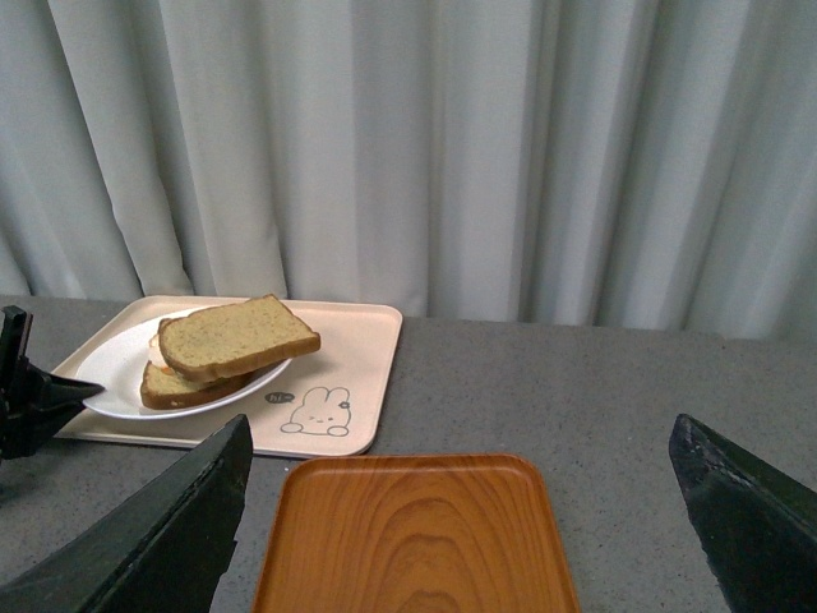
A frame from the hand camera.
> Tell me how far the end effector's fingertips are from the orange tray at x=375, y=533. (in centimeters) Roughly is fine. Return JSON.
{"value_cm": 34}
